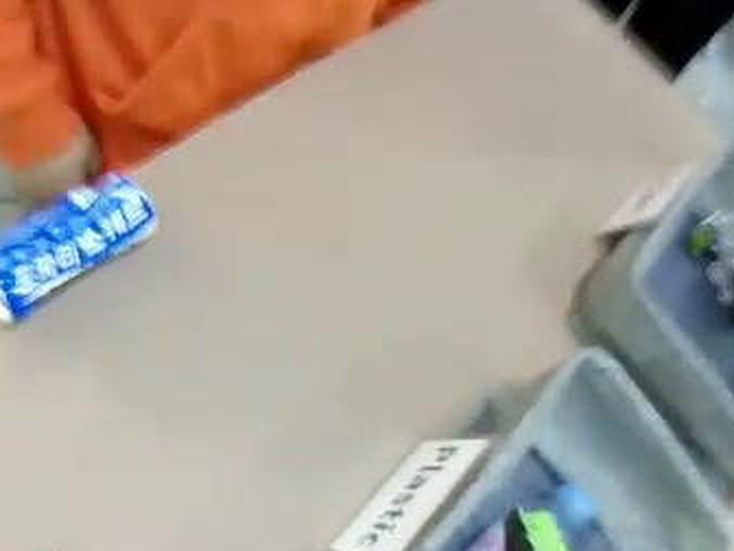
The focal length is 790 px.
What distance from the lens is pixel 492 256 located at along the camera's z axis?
0.668m

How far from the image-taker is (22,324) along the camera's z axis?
19.58 inches

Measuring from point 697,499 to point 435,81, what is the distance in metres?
0.439

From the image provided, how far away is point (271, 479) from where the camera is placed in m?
0.513

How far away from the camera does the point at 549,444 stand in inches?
22.71

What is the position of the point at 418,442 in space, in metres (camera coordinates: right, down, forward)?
(0.039, 0.120, 0.566)

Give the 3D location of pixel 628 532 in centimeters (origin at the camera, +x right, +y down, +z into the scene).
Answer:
(20.8, 19.3, 57.5)

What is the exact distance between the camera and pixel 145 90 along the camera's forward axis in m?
0.640

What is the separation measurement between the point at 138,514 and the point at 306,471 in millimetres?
118

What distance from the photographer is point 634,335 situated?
62.0 centimetres

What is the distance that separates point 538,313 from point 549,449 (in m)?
0.127

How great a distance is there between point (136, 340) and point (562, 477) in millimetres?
330

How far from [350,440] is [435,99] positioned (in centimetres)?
34.4

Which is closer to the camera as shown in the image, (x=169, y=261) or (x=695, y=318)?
(x=169, y=261)

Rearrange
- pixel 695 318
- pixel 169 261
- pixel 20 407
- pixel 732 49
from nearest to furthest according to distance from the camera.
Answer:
1. pixel 20 407
2. pixel 169 261
3. pixel 695 318
4. pixel 732 49

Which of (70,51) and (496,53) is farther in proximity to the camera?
(496,53)

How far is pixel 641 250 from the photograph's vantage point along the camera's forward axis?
622 millimetres

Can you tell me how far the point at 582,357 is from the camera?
1.692 feet

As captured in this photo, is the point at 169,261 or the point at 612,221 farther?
the point at 612,221

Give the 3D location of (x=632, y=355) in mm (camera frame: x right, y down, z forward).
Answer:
(221, 62, 633)

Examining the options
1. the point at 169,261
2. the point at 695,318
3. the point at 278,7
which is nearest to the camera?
the point at 169,261

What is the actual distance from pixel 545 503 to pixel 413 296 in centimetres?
18.8

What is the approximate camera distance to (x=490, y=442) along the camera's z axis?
1.645ft
